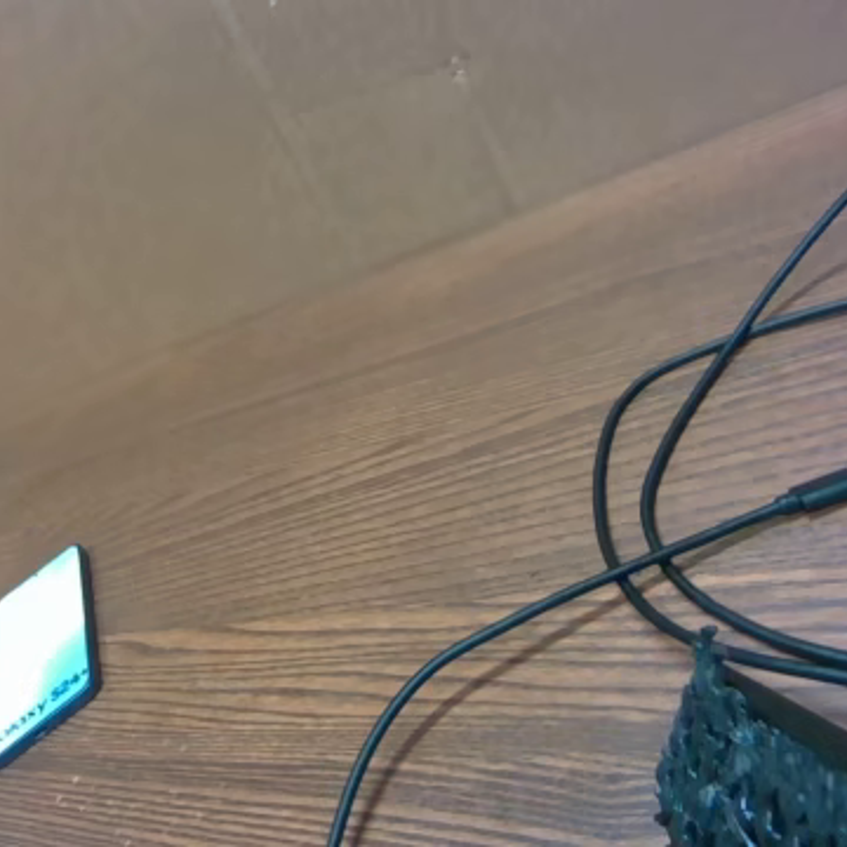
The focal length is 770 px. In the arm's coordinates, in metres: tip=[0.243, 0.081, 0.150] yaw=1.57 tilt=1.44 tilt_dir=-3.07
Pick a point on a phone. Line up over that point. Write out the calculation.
Phone: at (45, 667)
Spot straight below the gripper: below the picture
Offset right in the picture: about -0.274 m
Offset up in the picture: about 0.231 m
Picture right, in the arm's axes = (cos(yaw), sin(yaw)) = (cos(1.57), sin(1.57)) = (0.001, 1.000)
Picture up, in the arm's axes = (-sin(yaw), cos(yaw)) = (-1.000, 0.001)
Move = offset right * picture right + offset up * picture up = -0.274 * (0.001, 1.000) + 0.231 * (-1.000, 0.001) = (-0.231, -0.274) m
New position = tip + move = (0.243, 0.081) + (-0.231, -0.274) = (0.012, -0.193) m
Distance to move = sqrt((-0.231)^2 + (-0.274)^2) = 0.358 m
Lined up already (within 0.02 m)? 0.358 >= 0.02, so no
